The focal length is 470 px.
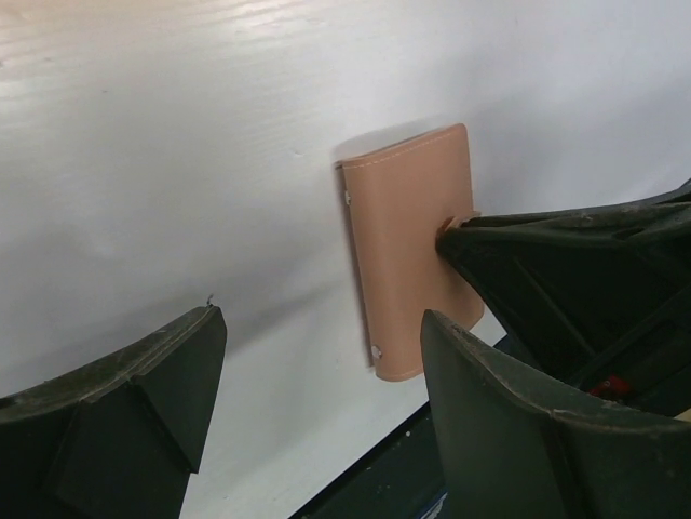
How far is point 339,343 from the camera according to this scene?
0.708 feet

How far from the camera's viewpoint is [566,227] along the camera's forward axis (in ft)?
0.60

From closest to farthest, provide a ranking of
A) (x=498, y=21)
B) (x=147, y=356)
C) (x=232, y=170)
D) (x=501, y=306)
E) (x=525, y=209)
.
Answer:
(x=147, y=356) → (x=232, y=170) → (x=501, y=306) → (x=498, y=21) → (x=525, y=209)

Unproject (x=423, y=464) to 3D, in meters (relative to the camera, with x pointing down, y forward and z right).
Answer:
(0.120, 0.272, 0.046)

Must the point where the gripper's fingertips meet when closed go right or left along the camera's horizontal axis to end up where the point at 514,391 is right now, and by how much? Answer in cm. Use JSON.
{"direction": "right", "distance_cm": 3.7}

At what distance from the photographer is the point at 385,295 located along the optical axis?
209 mm

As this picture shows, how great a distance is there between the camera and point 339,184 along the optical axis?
0.656 feet

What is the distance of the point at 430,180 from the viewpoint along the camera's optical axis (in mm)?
212

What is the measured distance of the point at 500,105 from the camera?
0.26 metres

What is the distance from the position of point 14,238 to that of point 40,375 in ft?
0.14

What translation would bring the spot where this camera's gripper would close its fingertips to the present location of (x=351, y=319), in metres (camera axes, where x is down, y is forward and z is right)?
(0.010, 0.069, 0.011)

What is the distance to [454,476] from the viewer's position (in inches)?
4.14

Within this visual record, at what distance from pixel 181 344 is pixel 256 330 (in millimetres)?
78

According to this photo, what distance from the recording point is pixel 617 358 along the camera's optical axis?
0.16 metres

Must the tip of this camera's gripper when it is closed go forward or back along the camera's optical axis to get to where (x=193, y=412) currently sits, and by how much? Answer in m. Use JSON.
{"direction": "back", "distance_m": 0.032}

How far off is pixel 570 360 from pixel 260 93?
0.508 ft

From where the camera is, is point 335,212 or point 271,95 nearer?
point 271,95

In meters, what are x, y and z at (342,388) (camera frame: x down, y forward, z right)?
(0.061, 0.222, -0.001)

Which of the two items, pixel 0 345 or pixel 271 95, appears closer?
pixel 0 345

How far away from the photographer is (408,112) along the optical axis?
0.715 ft

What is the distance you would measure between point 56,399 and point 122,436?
1.3 centimetres

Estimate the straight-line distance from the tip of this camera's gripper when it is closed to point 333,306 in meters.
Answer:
0.06

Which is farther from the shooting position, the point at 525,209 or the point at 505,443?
the point at 525,209

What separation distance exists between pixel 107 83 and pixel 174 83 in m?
0.02

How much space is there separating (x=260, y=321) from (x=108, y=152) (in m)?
0.08

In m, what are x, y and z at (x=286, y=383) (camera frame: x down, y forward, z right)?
(0.053, 0.200, -0.025)

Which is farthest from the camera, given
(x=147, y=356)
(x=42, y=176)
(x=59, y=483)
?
(x=42, y=176)
